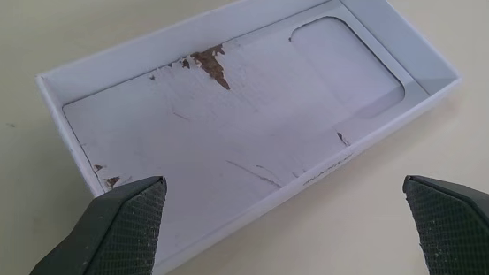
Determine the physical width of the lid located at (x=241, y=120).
12.1 cm.
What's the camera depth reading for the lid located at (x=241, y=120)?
21.0 cm.
